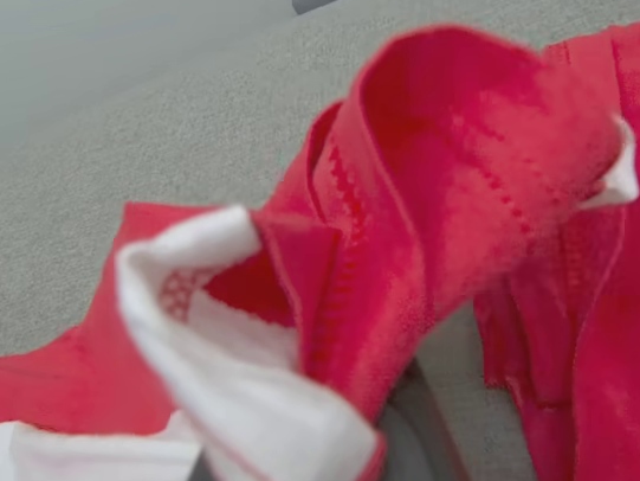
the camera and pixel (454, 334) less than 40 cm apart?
Yep
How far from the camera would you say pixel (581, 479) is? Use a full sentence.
Measured from the camera, pixel (581, 479) is 11.3 cm away.
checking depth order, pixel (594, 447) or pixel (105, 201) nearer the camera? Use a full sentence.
From the camera's viewpoint, the closer of pixel (594, 447) and pixel (105, 201) is pixel (594, 447).
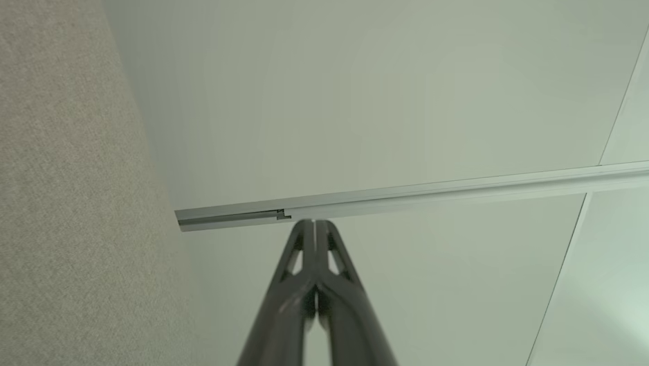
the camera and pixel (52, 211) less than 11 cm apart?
Nope
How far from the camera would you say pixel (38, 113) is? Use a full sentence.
Measured from the camera, pixel (38, 113) is 20.7 cm away.
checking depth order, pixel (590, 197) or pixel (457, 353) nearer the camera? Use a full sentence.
From the camera's viewpoint, the closer of pixel (590, 197) and pixel (457, 353) is pixel (590, 197).
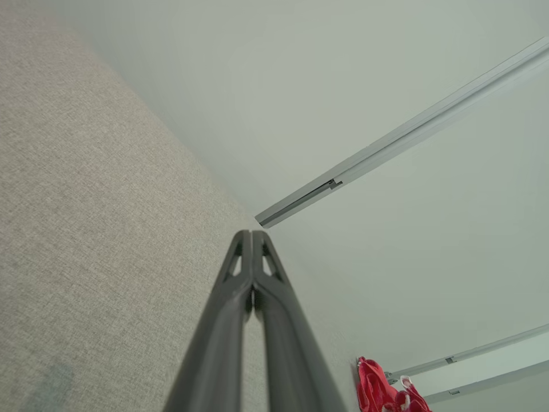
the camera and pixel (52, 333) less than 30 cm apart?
Yep
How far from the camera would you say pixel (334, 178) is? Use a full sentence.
Measured from the camera, pixel (334, 178) is 77.3 cm away.
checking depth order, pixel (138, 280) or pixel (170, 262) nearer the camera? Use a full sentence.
From the camera's viewpoint, the closer of pixel (138, 280) and pixel (170, 262) is pixel (138, 280).
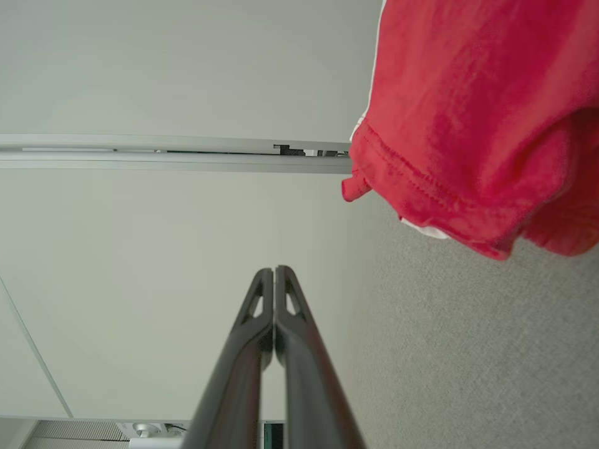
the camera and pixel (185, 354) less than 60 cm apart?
Nope
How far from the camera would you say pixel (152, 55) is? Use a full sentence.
Measured from the camera, pixel (152, 55) is 59.4 cm away.
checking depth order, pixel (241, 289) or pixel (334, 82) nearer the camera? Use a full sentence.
From the camera's viewpoint, the closer of pixel (241, 289) and pixel (334, 82) is pixel (334, 82).
